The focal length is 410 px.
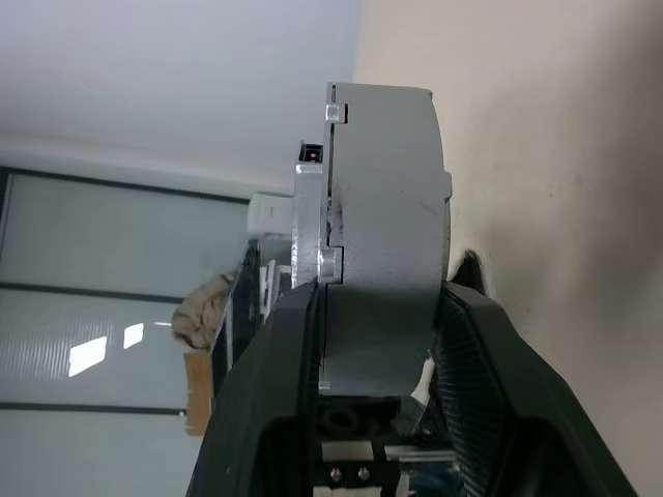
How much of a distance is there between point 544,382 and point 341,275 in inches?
1.64

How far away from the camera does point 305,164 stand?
0.111 m

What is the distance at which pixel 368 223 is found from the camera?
0.089 meters

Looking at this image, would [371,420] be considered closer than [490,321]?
No

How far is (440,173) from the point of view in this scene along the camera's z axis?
9.4cm

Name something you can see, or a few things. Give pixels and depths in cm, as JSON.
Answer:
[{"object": "motor housing", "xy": [386, 185], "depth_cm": 9.2}]

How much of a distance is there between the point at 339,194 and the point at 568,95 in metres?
0.152

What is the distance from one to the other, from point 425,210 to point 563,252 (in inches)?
4.68

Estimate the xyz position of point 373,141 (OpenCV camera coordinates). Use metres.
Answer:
(0.011, -0.025, 0.097)

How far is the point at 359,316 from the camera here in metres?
0.089

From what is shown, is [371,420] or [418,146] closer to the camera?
[418,146]

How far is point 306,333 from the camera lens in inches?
2.77

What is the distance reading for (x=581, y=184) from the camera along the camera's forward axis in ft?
0.559

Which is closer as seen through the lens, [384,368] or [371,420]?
[384,368]

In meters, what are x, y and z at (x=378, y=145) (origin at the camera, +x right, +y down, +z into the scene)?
(0.012, -0.024, 0.096)

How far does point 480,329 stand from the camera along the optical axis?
71 mm

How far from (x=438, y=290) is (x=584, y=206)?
0.117 metres

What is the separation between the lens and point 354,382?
101mm
